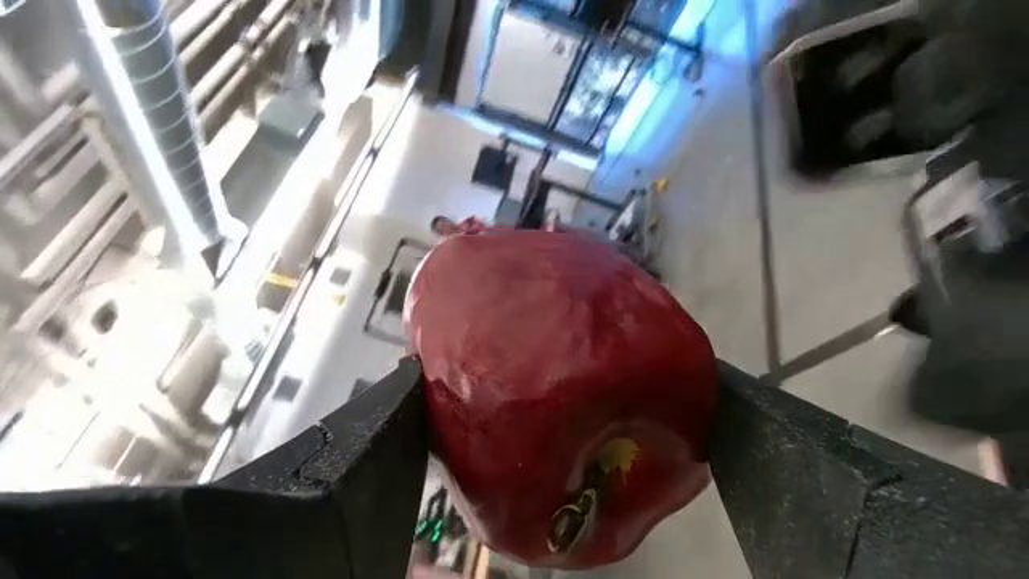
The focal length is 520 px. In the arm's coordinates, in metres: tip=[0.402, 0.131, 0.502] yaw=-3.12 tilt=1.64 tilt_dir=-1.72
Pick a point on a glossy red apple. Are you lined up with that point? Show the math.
Glossy red apple: at (563, 409)
Spot straight below the gripper: (567, 385)
Error right in the image ≈ 0.003 m
Error up in the image ≈ -0.026 m
Image right, in the arm's axes = (cos(yaw), sin(yaw)) = (cos(-3.12), sin(-3.12)) = (-1.000, -0.022)
Image up, in the arm's axes = (-sin(yaw), cos(yaw)) = (0.022, -1.000)
Move = error right × image right + error up × image up = 0.003 × (-1.000, -0.022) + (-0.026) × (0.022, -1.000) = (-0.004, 0.026) m
Target = tip + move = (0.402, 0.131) + (-0.004, 0.026) = (0.398, 0.157) m
Distance to move = √((-0.004)² + 0.026²) = 0.026 m
Lined up (within 0.02 m)? 0.026 ≥ 0.02, so no
